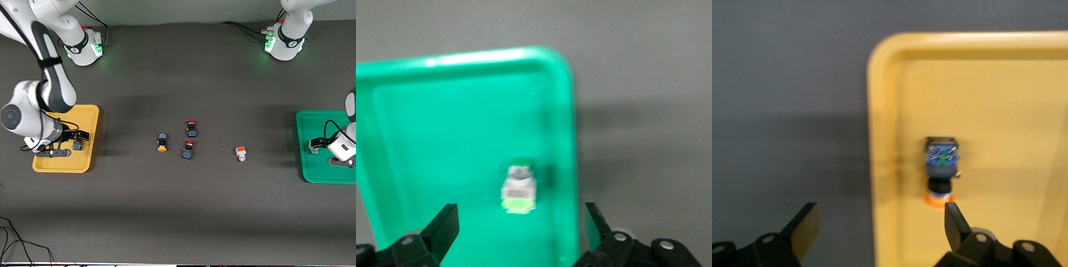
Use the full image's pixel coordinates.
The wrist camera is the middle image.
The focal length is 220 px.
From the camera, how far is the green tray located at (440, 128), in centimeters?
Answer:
27.1 centimeters
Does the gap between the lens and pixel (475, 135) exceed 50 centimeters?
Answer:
No
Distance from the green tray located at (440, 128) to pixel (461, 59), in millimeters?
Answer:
93 millimeters
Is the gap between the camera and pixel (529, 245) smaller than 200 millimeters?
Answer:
No
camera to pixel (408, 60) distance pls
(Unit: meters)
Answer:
0.230 meters
